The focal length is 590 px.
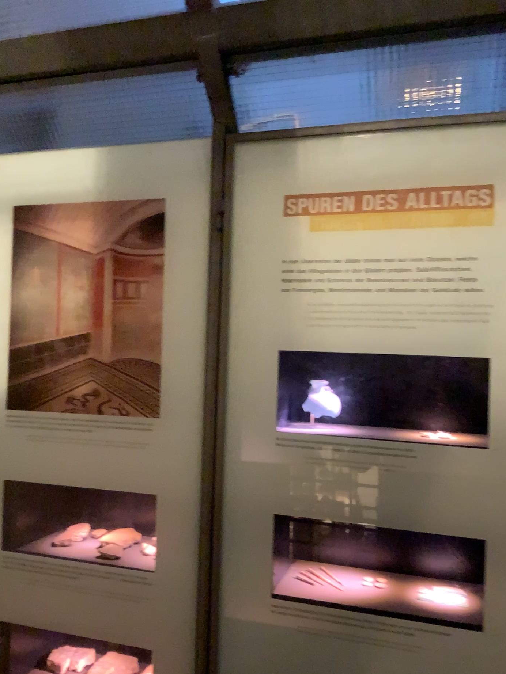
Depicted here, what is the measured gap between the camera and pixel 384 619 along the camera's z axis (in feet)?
3.35

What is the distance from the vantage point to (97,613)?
1.19 m

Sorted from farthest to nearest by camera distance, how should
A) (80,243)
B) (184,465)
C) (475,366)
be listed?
(80,243) → (184,465) → (475,366)

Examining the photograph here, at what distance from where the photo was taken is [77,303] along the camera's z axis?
1.22 meters

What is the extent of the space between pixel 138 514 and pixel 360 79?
1059 mm

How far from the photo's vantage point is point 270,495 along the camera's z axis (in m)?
1.08

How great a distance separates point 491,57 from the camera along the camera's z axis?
0.95 meters

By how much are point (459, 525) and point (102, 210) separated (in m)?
0.91

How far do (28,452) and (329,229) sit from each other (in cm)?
78

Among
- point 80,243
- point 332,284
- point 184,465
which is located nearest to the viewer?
point 332,284

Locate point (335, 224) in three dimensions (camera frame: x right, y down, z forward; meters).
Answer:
(0.15, -0.20, 1.06)

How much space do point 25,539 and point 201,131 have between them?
3.19 feet

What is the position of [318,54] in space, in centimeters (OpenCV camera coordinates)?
(11, -49, 100)

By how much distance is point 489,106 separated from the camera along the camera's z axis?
39.3 inches

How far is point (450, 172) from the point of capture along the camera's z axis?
1006 millimetres

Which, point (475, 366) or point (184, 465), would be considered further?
point (184, 465)

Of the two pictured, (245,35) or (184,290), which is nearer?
(245,35)

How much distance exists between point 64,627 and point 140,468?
1.25 ft

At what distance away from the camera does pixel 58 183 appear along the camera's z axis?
125cm

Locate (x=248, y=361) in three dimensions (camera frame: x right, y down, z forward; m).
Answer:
(-0.01, 0.05, 1.10)

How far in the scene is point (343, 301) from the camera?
3.45ft

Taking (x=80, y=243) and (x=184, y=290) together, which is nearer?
(x=184, y=290)

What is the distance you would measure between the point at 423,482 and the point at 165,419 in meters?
0.50
